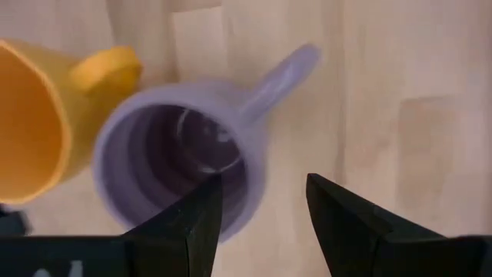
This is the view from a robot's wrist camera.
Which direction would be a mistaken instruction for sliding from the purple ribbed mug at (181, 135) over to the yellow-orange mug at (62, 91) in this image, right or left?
right
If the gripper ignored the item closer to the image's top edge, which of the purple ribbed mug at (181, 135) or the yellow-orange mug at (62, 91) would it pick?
the purple ribbed mug
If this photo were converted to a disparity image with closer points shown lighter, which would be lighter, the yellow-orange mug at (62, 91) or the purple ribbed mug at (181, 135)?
the yellow-orange mug
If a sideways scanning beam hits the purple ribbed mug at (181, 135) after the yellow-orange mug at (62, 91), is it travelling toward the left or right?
right
